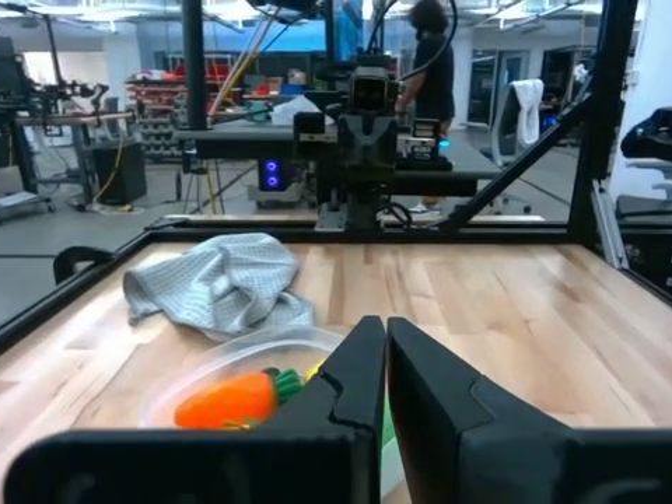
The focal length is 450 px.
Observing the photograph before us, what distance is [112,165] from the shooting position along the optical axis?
3705mm

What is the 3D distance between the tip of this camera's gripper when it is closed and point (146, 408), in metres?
0.32

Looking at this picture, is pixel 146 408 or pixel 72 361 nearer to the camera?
pixel 146 408

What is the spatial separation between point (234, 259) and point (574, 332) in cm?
42.2

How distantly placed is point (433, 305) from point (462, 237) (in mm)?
251

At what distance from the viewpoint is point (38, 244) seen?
3046mm

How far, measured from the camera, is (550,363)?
44.2 centimetres

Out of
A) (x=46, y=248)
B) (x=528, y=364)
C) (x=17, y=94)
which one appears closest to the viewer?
(x=528, y=364)

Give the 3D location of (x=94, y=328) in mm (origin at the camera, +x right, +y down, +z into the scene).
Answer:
(-272, 86, 511)

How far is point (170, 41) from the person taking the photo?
466.3 cm

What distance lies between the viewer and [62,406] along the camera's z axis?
15.00 inches

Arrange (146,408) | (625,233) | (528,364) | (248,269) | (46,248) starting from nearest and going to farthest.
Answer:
(146,408) → (528,364) → (248,269) → (625,233) → (46,248)

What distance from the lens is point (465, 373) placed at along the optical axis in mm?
75

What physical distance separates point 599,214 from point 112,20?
17.182 ft

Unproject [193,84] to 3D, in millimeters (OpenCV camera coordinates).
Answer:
(-338, -398, 1083)

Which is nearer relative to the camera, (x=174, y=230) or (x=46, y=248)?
(x=174, y=230)

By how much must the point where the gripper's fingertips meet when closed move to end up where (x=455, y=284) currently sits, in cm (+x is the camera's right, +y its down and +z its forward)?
(15.2, 2.5, 50.7)

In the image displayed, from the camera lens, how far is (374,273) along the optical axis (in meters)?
0.65

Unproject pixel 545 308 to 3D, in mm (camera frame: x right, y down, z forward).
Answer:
(256, 69, 548)

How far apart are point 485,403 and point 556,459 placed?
0.095 feet

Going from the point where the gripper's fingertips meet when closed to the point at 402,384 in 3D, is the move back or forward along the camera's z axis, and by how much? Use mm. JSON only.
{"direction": "back", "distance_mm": 26}

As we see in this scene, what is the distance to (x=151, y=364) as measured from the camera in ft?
1.46

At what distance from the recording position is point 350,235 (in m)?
0.78

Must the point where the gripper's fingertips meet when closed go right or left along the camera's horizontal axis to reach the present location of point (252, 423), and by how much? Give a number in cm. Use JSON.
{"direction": "left", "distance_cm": 7.1}

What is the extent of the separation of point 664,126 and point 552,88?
4121mm

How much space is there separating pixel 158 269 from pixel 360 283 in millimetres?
263

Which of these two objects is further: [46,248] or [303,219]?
[46,248]
